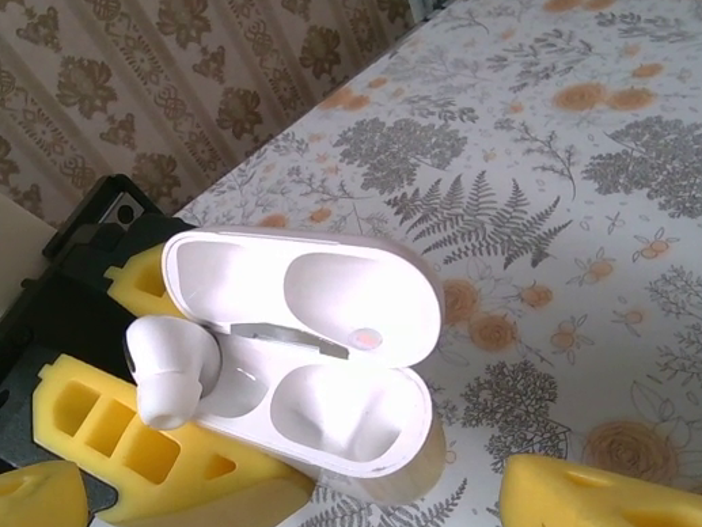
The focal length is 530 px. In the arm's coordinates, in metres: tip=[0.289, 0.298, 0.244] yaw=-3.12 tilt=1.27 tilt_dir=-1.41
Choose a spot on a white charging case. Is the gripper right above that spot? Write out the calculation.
White charging case: pixel (310, 348)
Where the gripper would land: (293, 482)
Offset right in the image ≈ 0.007 m
Offset up in the image ≈ 0.021 m
Image right, in the arm's axes = (cos(yaw), sin(yaw)) = (cos(-3.12), sin(-3.12)) = (-1.000, -0.022)
Image up, in the arm's axes = (-sin(yaw), cos(yaw)) = (0.022, -1.000)
Move = offset right × image right + offset up × image up = 0.007 × (-1.000, -0.022) + 0.021 × (0.022, -1.000) = (-0.007, -0.021) m
Target = tip + move = (0.289, 0.298) + (-0.007, -0.021) = (0.282, 0.277) m
Length of the move = √((-0.007)² + (-0.021)²) = 0.022 m
Lined up (within 0.02 m)? 0.022 ≥ 0.02, so no
